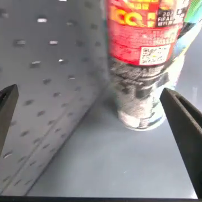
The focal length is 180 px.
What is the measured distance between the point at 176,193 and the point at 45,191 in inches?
6.19

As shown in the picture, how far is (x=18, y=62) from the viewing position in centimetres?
13.7

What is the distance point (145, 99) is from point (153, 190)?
119 millimetres

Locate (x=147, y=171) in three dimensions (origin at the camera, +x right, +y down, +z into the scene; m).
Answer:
(0.055, 0.085, 0.232)

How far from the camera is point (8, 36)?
0.395 feet

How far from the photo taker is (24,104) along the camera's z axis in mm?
164

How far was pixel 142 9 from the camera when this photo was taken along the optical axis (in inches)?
3.68

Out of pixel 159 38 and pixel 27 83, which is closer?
pixel 159 38

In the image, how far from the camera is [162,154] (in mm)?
240

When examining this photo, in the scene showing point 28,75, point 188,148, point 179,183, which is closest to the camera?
point 188,148

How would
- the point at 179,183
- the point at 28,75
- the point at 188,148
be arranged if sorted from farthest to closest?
1. the point at 179,183
2. the point at 28,75
3. the point at 188,148

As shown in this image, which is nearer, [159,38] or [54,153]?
[159,38]

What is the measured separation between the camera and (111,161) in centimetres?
24.3

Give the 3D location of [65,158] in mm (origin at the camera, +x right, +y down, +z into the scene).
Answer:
(-49, 80, 252)

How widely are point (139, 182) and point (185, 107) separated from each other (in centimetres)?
15.1

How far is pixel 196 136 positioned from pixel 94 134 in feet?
0.59

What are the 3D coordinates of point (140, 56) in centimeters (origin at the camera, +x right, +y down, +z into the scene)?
(2.4, -2.8, 12.2)

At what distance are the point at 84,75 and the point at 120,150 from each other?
10.8 cm

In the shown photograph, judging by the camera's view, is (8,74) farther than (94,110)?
No

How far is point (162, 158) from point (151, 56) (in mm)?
158

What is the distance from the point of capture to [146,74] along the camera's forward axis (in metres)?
0.14

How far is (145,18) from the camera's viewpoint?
9.8cm

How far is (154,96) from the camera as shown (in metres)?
0.17
